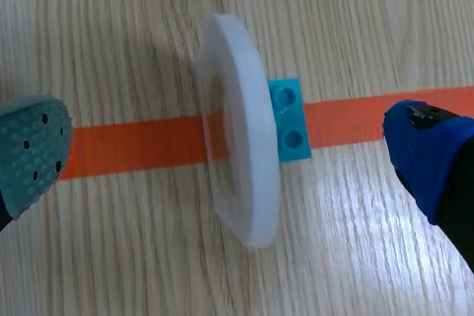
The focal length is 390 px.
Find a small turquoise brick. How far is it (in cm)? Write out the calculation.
Position in the image: (293, 145)
Endpoints: (284, 79), (295, 160)
Apparent span = √((295 - 284)² + (160 - 79)²) = 82 px
True span ≈ 3.1 cm
Depth = focal length · true span / apparent span = 390 · 3.1 / 82 = 14.7 cm
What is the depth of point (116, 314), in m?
0.15
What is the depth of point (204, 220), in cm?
15.7
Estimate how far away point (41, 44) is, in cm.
15.7
